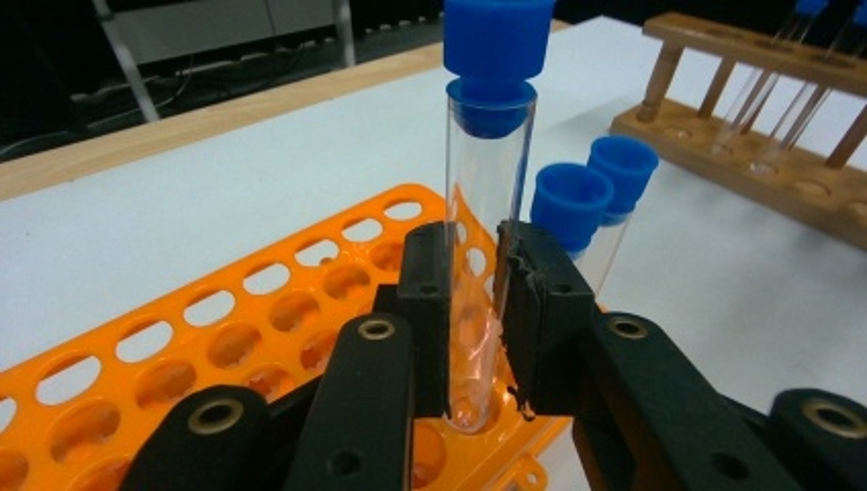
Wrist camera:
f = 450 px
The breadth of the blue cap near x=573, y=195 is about 1.3 centimetres.
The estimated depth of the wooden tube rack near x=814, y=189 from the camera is 28.1 centimetres.
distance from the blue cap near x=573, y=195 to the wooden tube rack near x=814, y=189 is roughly 29.2 centimetres
